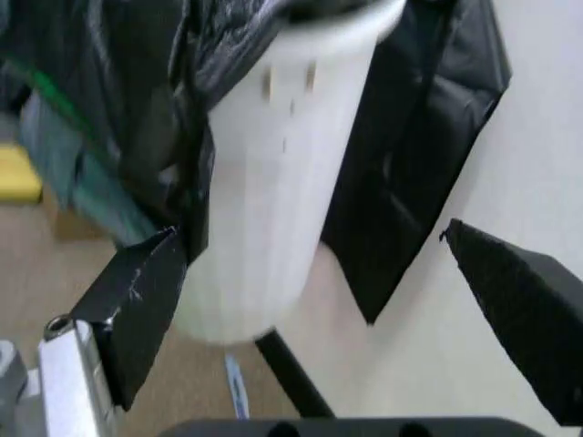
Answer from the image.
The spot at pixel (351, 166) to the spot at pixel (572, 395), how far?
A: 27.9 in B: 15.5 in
B: 15.5 in
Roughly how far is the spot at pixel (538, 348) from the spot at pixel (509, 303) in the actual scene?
0.4 in
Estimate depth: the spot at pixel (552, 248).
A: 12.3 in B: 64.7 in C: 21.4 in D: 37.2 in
A: 12.3 in
